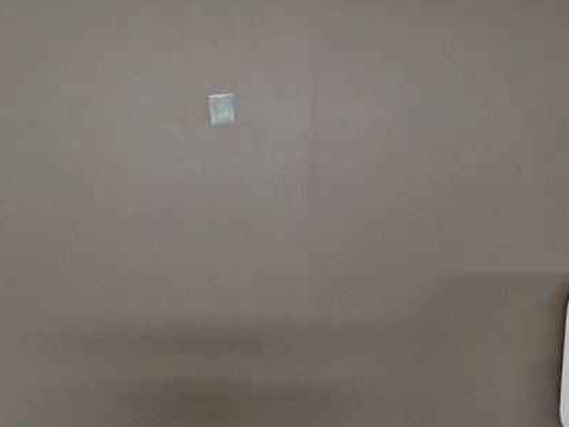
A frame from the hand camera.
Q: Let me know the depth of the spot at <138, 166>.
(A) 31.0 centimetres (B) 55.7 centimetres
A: B
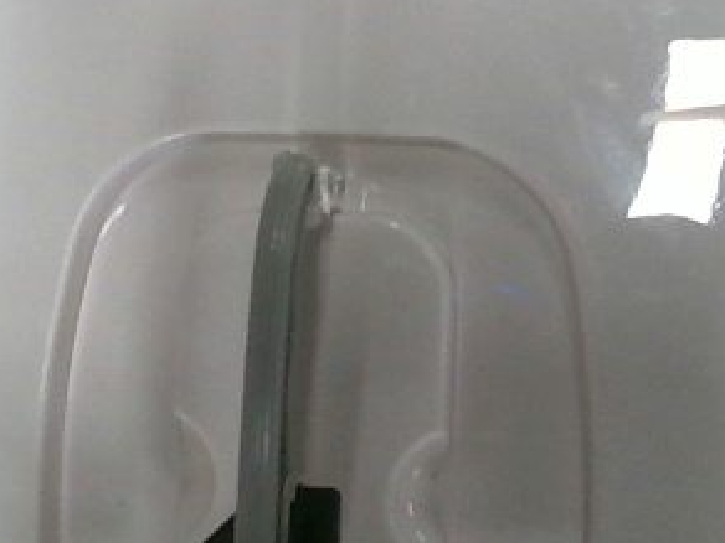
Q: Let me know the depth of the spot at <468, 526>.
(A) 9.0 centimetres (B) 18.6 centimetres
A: B
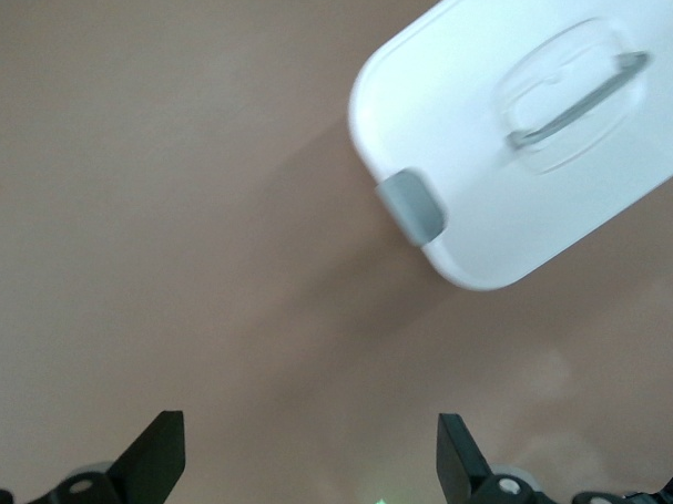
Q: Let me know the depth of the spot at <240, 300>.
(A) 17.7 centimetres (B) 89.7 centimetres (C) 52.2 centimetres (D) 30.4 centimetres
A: C
